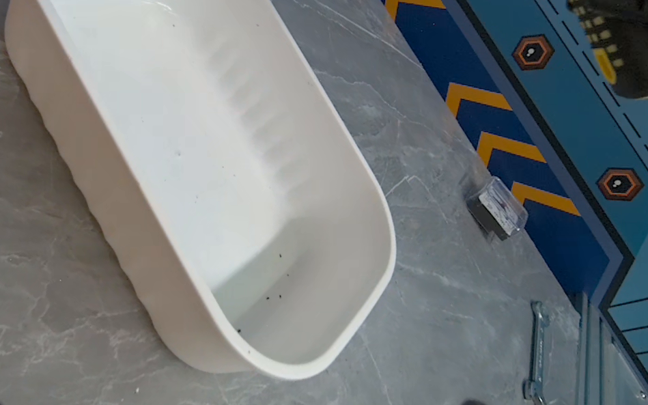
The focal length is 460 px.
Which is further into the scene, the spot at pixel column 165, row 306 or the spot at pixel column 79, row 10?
the spot at pixel column 79, row 10
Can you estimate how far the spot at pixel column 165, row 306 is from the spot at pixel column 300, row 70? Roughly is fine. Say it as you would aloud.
eighteen centimetres
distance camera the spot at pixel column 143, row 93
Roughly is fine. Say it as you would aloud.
twenty-seven centimetres
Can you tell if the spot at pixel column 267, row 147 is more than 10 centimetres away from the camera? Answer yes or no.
yes
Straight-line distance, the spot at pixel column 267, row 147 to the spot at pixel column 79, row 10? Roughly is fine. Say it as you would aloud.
fifteen centimetres
